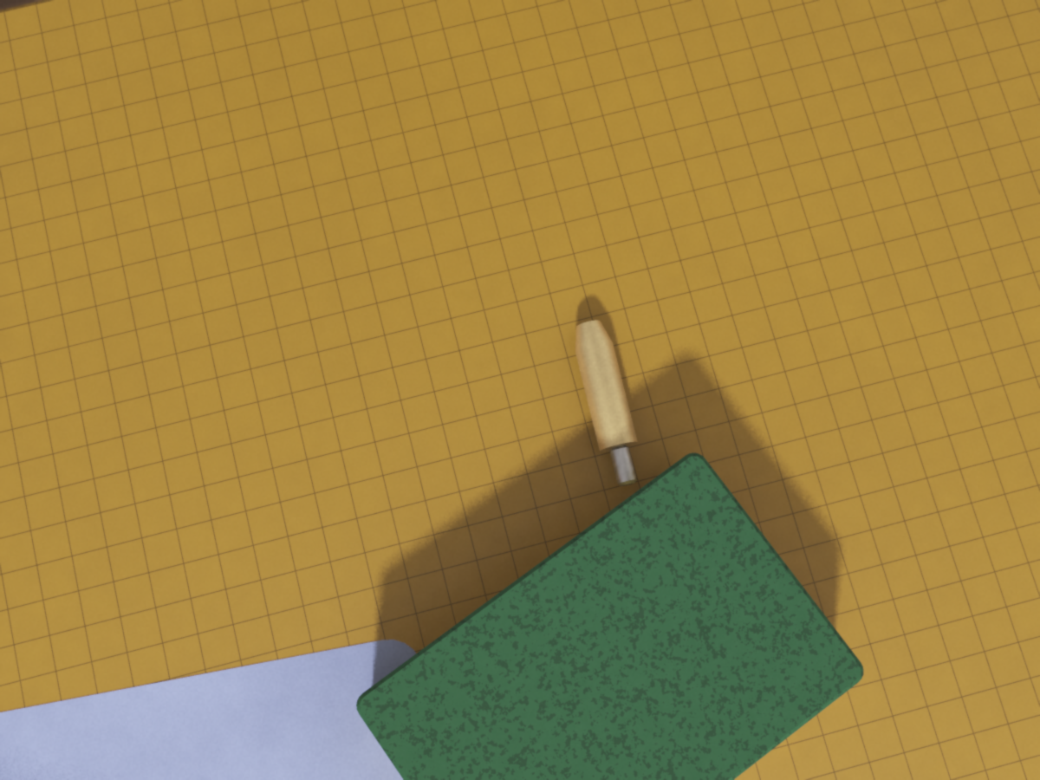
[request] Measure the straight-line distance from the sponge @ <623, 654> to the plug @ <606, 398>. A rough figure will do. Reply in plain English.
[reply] Measured in 3D, the distance from the sponge @ <623, 654> to the plug @ <606, 398> is 7 centimetres.
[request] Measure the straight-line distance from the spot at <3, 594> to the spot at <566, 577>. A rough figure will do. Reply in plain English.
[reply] Measured in 3D, the distance from the spot at <3, 594> to the spot at <566, 577> is 16 centimetres.
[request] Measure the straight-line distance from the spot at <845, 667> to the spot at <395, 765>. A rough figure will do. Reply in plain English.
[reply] Measured in 3D, the distance from the spot at <845, 667> to the spot at <395, 765> is 12 centimetres.
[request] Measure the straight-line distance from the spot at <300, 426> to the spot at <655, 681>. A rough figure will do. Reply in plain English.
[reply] Measured in 3D, the distance from the spot at <300, 426> to the spot at <655, 681> is 12 centimetres.
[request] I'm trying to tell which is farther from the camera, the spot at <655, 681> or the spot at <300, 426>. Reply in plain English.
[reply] Of the spot at <655, 681> and the spot at <300, 426>, the camera is farther from the spot at <300, 426>.
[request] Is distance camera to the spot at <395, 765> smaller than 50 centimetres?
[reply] Yep
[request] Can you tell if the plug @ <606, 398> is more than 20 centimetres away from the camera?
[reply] Yep
